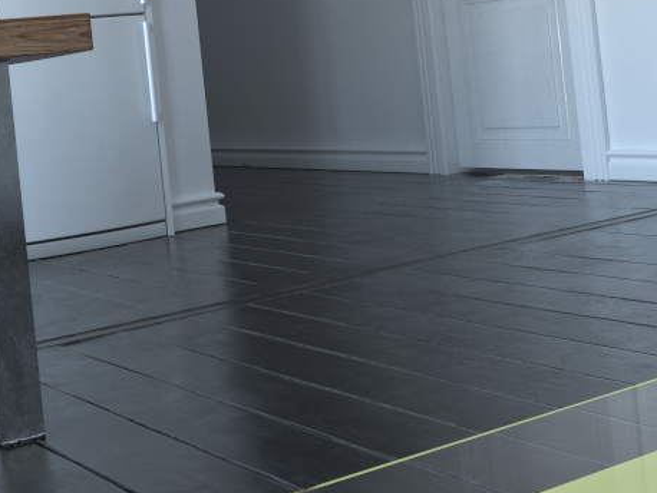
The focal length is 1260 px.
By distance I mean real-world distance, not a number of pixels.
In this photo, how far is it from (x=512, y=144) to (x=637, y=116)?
0.73m

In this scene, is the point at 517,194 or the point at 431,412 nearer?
the point at 431,412

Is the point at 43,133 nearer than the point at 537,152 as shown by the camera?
Yes

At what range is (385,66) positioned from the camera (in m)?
6.05

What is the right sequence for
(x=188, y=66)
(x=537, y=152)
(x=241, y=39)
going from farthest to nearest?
1. (x=241, y=39)
2. (x=537, y=152)
3. (x=188, y=66)

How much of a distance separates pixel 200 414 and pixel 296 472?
38 centimetres

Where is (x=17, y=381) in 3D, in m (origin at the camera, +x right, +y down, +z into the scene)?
(-0.53, 0.23, 2.18)

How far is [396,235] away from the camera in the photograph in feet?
13.6

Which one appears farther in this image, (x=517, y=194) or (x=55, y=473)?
(x=517, y=194)

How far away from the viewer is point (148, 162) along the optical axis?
4.53 meters

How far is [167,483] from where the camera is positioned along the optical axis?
1.93 meters

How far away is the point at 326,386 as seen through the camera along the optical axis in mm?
2409

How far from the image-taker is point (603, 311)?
2835 millimetres

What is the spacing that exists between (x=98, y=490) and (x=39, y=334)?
1173mm

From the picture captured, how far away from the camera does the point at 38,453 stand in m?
2.13

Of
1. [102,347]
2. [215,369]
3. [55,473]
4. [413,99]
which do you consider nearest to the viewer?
[55,473]

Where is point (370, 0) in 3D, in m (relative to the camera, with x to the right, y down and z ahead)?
(0.21, -1.18, 6.05)

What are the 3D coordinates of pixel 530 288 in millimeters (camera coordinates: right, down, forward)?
(474, 93, 3139)

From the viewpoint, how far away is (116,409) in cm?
235

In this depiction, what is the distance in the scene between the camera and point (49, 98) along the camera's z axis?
4263mm

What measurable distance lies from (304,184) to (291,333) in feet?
10.3

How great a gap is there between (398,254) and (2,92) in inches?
72.5

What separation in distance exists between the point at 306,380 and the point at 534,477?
5505 millimetres
